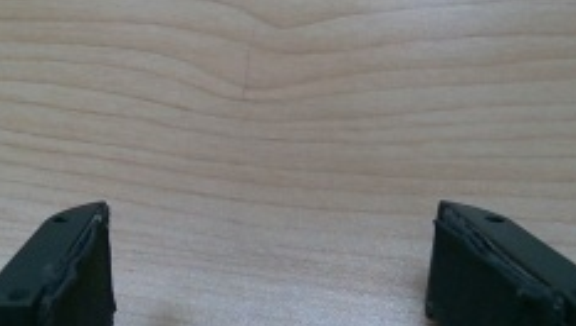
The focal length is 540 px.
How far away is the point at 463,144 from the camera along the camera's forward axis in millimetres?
135

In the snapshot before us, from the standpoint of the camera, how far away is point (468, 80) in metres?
0.147

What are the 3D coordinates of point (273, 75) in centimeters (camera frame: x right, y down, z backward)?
(-0.5, -2.4, -15.2)

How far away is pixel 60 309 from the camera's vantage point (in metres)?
0.067

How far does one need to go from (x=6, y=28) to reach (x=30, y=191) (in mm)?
71

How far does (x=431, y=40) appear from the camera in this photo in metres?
0.156

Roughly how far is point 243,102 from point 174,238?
4.4 cm

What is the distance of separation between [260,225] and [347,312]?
0.028 m

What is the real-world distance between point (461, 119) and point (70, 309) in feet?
0.342

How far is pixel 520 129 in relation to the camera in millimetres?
137

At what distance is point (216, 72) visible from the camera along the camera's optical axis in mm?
155

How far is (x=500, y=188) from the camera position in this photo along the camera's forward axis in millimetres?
127

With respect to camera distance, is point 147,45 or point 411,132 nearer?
point 411,132

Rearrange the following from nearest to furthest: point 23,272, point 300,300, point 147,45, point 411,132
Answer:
point 23,272 → point 300,300 → point 411,132 → point 147,45

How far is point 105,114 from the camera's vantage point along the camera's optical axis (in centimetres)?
14.8

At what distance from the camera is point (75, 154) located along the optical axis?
0.462 feet

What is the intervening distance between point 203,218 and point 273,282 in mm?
24

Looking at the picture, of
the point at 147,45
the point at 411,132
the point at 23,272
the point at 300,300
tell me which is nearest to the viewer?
the point at 23,272

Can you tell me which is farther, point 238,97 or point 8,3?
point 8,3

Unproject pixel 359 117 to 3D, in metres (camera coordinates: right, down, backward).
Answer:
(0.018, -0.011, -0.142)

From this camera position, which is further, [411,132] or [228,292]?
[411,132]

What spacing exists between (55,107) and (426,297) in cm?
11.2

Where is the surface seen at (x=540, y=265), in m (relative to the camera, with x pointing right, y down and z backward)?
(0.032, 0.013, -0.072)
